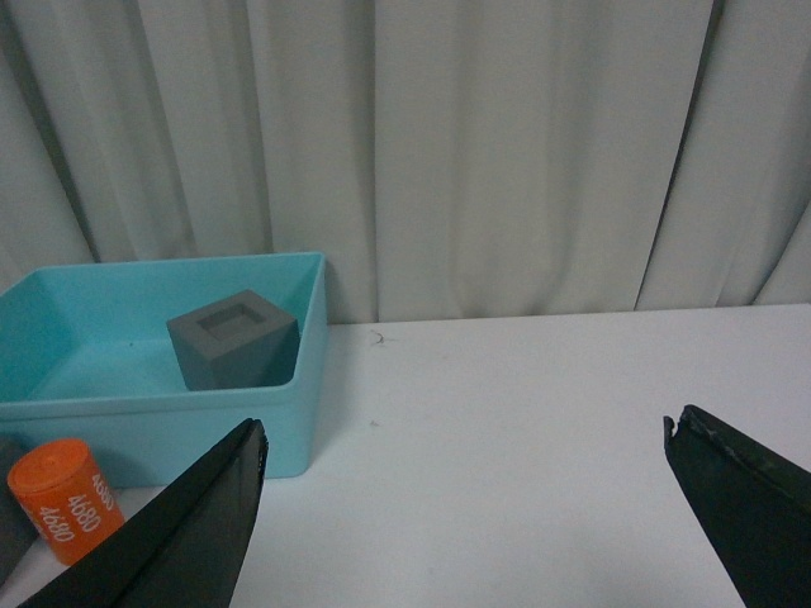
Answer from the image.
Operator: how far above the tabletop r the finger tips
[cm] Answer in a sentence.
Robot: The tips are 26.8 cm up.
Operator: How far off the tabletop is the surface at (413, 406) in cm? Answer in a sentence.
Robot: Its height is 0.0 cm.
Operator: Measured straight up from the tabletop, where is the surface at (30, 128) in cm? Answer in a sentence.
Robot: It's 24.0 cm up.
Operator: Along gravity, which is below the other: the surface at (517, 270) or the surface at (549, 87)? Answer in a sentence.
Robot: It's the surface at (517, 270).
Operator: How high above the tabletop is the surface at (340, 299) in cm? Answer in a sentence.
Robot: It's 3.4 cm up.
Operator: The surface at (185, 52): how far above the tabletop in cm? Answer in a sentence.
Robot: Its height is 30.4 cm.
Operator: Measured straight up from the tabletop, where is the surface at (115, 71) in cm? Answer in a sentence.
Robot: Its height is 29.0 cm.
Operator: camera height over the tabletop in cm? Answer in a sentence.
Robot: The camera is at 34.0 cm.
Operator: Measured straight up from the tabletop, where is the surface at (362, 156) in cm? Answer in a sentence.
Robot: It's 20.4 cm up.
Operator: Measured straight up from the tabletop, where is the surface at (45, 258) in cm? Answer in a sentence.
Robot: It's 10.4 cm up.
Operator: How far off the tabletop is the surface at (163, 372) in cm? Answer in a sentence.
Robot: Its height is 0.0 cm.
